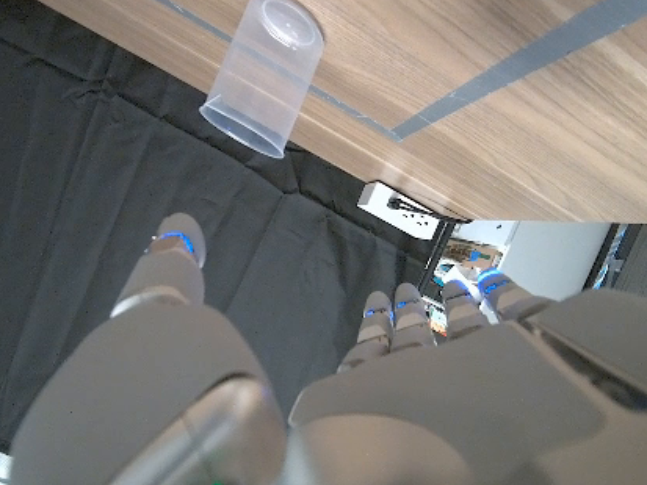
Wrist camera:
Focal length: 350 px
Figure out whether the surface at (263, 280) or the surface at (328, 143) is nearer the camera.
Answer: Of the surface at (263, 280) and the surface at (328, 143), the one nearer the lens is the surface at (328, 143).
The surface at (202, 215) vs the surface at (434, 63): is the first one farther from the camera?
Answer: Yes
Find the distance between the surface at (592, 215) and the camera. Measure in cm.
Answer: The surface at (592, 215) appears at a camera distance of 37.3 centimeters.
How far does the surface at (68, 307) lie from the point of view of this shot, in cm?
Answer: The range from the camera to the surface at (68, 307) is 71.9 centimeters.
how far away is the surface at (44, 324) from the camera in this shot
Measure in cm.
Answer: The surface at (44, 324) appears at a camera distance of 71.7 centimeters.
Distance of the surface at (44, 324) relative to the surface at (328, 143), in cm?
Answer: The distance of the surface at (328, 143) from the surface at (44, 324) is about 69.5 centimeters.
